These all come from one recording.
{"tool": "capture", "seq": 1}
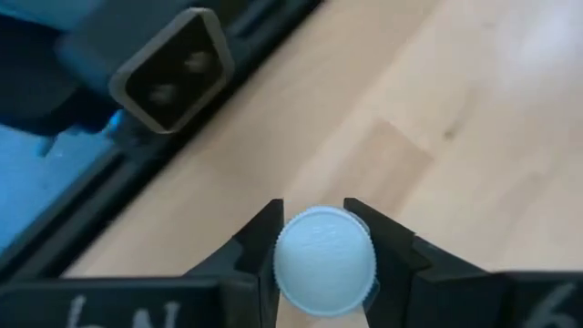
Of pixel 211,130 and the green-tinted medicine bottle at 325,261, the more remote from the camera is pixel 211,130.
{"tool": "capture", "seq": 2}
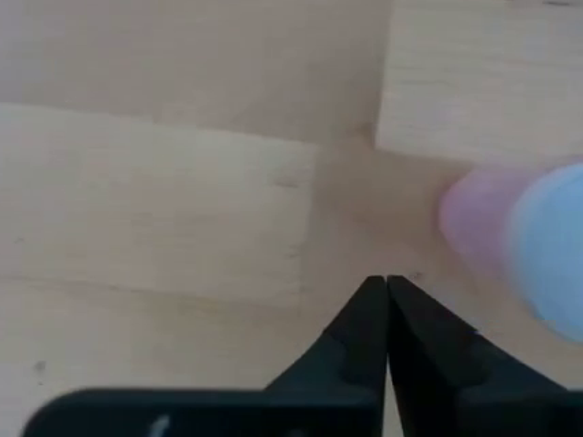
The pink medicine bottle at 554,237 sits 58 millimetres from the camera.
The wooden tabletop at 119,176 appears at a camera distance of 128 millimetres.
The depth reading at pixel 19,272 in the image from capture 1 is 134 millimetres.
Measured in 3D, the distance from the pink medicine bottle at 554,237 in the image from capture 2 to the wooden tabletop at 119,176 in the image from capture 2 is 110 millimetres.
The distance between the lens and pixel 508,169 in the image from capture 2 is 115 millimetres.
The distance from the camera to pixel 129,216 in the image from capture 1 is 144 millimetres.
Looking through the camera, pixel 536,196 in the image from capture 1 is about 142 millimetres away.
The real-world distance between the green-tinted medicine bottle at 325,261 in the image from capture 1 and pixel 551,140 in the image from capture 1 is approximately 146 millimetres.
